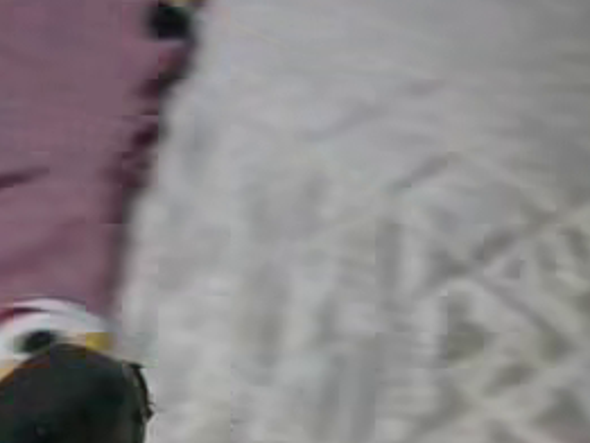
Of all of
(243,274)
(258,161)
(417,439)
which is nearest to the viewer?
(417,439)

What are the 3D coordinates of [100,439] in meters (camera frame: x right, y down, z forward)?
(-0.018, 0.021, 0.087)

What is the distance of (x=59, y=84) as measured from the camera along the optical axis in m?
0.769

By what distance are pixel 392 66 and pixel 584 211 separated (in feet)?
0.824

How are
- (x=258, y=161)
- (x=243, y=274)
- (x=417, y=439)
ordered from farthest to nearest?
(x=258, y=161)
(x=243, y=274)
(x=417, y=439)

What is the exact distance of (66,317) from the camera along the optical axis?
56.5 cm

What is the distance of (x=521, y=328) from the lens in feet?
1.900

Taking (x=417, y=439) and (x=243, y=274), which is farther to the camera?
(x=243, y=274)

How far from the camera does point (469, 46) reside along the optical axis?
0.881 m

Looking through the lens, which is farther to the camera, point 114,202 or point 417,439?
point 114,202

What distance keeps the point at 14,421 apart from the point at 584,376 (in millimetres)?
515

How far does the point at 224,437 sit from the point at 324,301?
12.6cm

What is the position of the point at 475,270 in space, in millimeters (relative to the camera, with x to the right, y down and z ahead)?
(125, 34, 624)

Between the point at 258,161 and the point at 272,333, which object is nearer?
the point at 272,333

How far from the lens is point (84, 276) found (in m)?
0.594

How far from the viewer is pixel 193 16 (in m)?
0.888

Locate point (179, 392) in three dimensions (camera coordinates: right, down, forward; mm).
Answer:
(-67, 101, 538)

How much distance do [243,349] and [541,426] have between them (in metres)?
0.186

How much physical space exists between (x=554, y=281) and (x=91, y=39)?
1.472 ft

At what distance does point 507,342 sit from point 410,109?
0.283 metres

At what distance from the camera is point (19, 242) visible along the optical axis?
608 millimetres

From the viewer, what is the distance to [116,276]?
0.610 metres

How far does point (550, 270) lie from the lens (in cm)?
62.4
